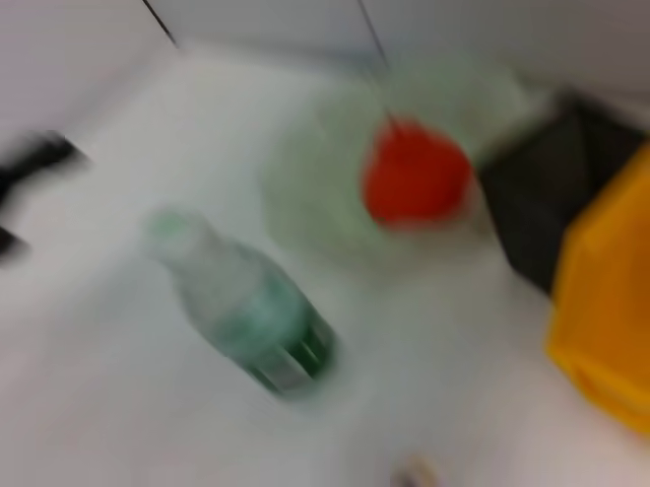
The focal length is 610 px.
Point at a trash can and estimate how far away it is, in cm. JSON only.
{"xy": [609, 325], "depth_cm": 32.9}
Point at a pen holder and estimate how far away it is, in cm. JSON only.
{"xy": [533, 203], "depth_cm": 31.1}
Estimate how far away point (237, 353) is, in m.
0.350
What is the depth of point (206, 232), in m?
0.320
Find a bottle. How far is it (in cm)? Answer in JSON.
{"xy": [244, 304], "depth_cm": 32.8}
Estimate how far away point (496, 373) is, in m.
0.366
